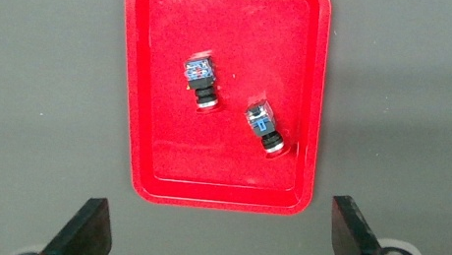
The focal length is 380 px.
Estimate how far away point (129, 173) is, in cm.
58.9
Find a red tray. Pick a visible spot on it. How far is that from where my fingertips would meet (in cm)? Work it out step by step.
Where the fingertips would meet: at (222, 222), depth ≈ 16.4 cm
Red tray: at (261, 29), depth ≈ 51.5 cm
Forward = object depth - fingertip depth = 51.5 - 16.4 = 35.1 cm
Right of the fingertips ≈ 3.1 cm
Down from the fingertips ≈ -12.8 cm
Total distance = √(forward² + right² + down²) = √(35.1² + 3.1² + (-12.8)²) = 37.5 cm
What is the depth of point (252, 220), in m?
0.591
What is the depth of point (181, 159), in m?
0.574
